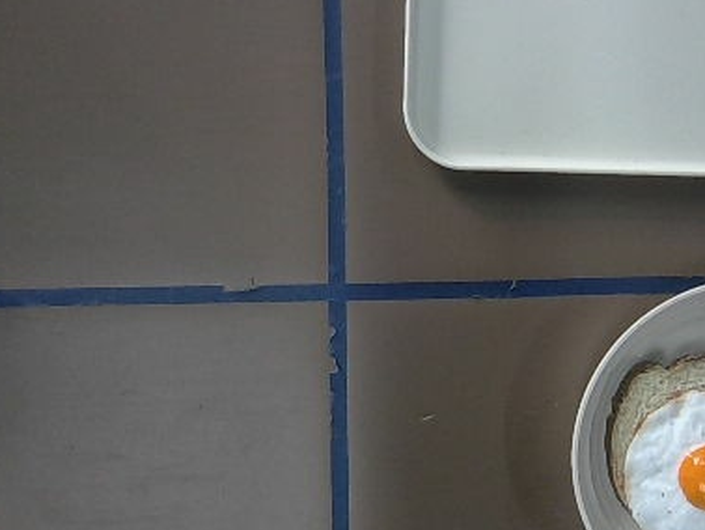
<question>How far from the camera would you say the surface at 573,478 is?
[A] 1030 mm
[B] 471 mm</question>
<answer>[B] 471 mm</answer>
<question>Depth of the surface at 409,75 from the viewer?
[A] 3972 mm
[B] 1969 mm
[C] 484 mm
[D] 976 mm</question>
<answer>[C] 484 mm</answer>
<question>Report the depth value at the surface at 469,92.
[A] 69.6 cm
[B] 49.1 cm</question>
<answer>[B] 49.1 cm</answer>
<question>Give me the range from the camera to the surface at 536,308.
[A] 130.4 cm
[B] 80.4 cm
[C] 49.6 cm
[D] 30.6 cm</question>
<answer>[C] 49.6 cm</answer>
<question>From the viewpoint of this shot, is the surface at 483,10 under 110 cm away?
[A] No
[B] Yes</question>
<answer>[B] Yes</answer>
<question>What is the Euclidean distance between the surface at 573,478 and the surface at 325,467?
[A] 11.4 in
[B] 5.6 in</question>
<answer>[B] 5.6 in</answer>
